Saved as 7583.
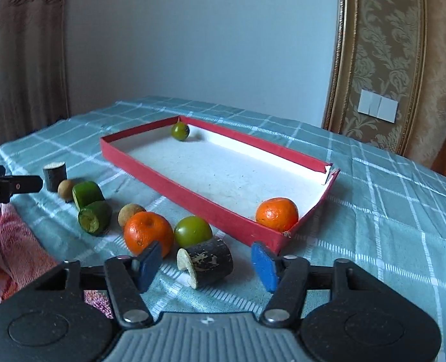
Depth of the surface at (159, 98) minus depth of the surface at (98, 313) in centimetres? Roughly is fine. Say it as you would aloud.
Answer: seventy-four centimetres
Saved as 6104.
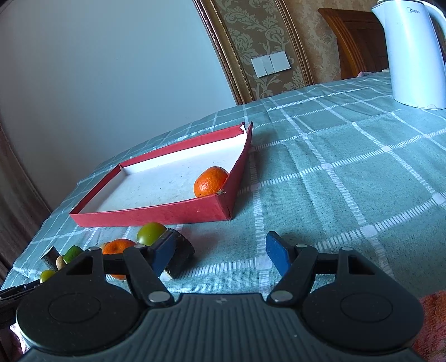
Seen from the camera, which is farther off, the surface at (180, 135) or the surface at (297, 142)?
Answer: the surface at (180, 135)
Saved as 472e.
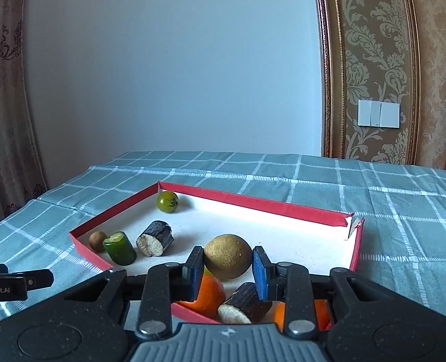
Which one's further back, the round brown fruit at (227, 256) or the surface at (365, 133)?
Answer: the surface at (365, 133)
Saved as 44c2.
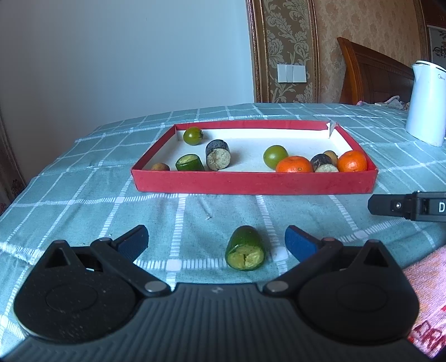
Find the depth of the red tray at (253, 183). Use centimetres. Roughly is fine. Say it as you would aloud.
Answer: twenty-three centimetres
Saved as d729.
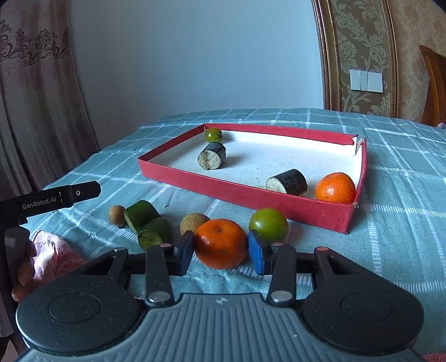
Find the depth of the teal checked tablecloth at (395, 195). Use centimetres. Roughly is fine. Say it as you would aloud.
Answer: twenty centimetres
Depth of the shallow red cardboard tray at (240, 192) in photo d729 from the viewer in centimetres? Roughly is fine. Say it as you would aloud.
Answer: twenty-two centimetres
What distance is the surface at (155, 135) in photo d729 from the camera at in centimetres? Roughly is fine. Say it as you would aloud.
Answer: fifty-eight centimetres
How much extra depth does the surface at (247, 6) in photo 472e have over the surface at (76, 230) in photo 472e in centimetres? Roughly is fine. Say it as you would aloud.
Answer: forty-two centimetres
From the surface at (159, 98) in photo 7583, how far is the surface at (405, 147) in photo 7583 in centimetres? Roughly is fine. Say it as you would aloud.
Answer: one hundred one centimetres
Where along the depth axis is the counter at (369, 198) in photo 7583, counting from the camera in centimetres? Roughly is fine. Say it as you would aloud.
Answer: thirty-four centimetres
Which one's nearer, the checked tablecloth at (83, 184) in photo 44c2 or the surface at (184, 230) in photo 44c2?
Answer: the surface at (184, 230) in photo 44c2
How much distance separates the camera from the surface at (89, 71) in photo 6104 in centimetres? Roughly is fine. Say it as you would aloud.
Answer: seventy-three centimetres
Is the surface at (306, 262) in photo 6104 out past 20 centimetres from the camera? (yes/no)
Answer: no
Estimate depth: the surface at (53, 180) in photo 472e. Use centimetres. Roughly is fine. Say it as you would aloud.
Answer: one hundred four centimetres
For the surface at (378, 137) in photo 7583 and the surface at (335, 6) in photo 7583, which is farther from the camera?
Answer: the surface at (378, 137) in photo 7583
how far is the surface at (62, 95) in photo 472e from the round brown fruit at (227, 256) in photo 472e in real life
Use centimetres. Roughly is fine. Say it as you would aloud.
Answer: one hundred eleven centimetres
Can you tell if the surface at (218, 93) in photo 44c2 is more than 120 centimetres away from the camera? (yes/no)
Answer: no
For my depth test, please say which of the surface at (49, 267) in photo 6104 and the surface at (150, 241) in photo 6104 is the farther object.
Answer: the surface at (49, 267) in photo 6104
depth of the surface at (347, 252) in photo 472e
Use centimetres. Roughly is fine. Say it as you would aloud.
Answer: twenty-six centimetres
